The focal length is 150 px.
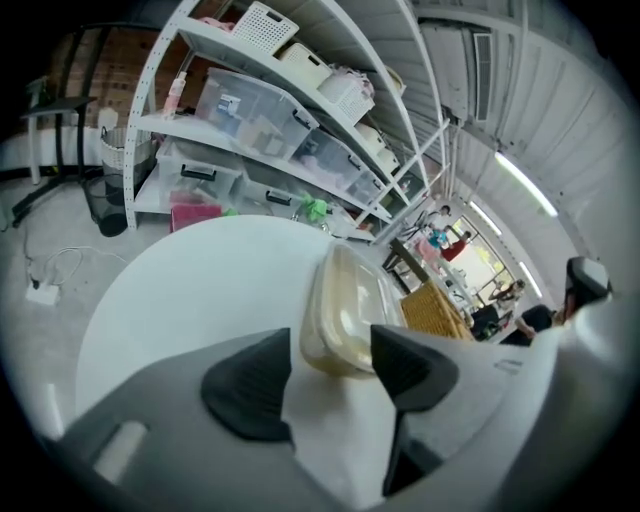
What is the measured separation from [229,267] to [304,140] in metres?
1.284

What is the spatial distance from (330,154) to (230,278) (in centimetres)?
106.3

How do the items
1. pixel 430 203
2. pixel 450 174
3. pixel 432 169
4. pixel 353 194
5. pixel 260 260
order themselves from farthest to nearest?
pixel 430 203, pixel 450 174, pixel 432 169, pixel 353 194, pixel 260 260

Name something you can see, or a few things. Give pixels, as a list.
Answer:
- beige lidded container (344,314)

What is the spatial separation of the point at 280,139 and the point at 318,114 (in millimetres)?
505

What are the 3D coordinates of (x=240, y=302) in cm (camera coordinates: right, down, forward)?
(-7.8, 4.4, 12.6)

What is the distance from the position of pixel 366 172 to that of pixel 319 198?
52.8 centimetres

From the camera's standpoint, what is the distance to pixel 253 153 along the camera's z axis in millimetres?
589

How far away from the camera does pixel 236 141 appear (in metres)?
0.533

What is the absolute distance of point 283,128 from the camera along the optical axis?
0.571 meters

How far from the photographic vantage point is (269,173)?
1.138 m

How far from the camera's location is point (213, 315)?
103mm

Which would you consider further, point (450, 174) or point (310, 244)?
point (450, 174)

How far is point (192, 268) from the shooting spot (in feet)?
0.366

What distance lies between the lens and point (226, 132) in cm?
51.7

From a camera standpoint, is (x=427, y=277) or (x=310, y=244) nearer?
(x=310, y=244)

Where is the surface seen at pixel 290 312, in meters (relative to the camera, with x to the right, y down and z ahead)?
(-0.037, 0.062, 0.155)

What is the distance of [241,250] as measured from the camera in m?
0.161
